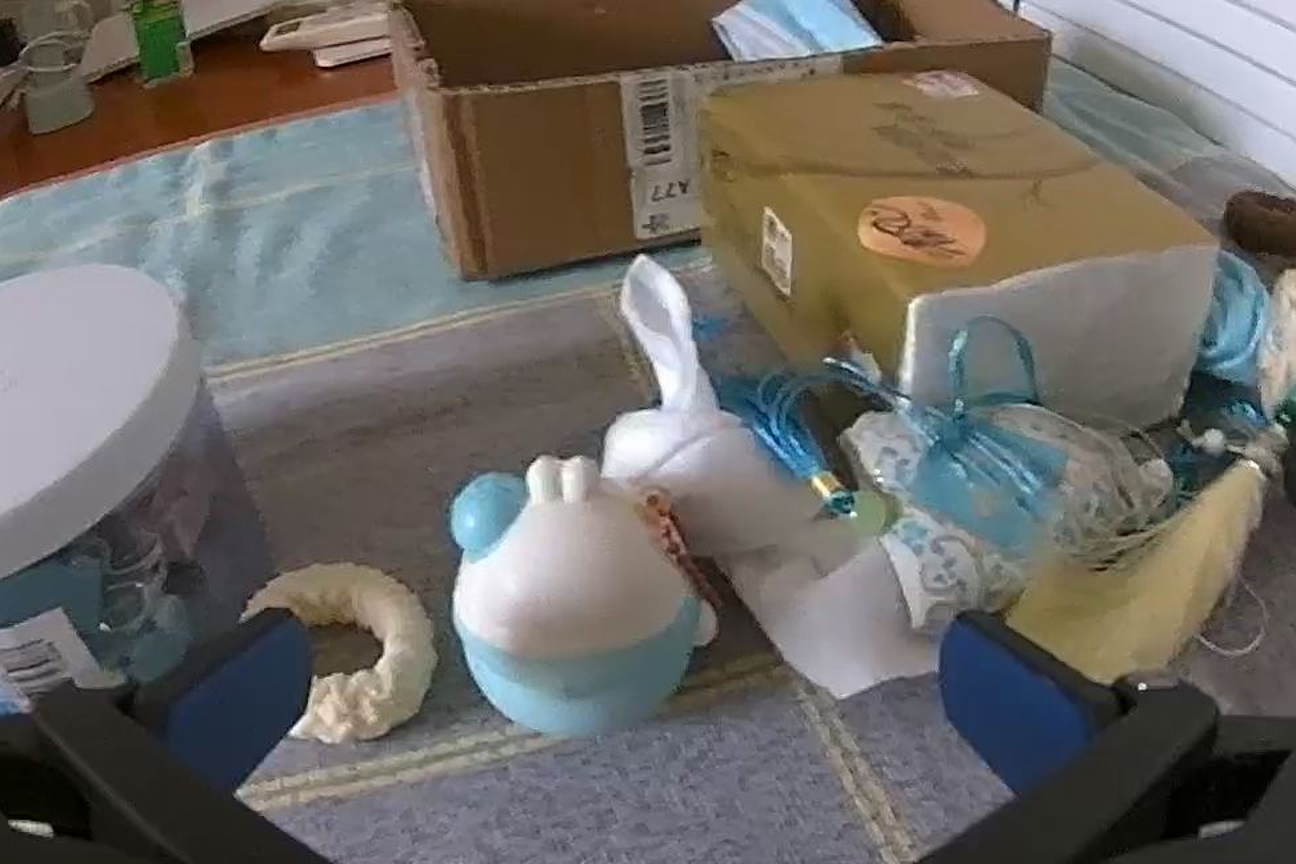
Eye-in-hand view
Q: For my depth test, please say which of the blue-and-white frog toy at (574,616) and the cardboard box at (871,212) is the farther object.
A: cardboard box
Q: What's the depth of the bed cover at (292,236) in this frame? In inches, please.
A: 14.3
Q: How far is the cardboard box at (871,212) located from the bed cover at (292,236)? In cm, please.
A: 23.3
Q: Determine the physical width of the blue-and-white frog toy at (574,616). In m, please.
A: 0.041
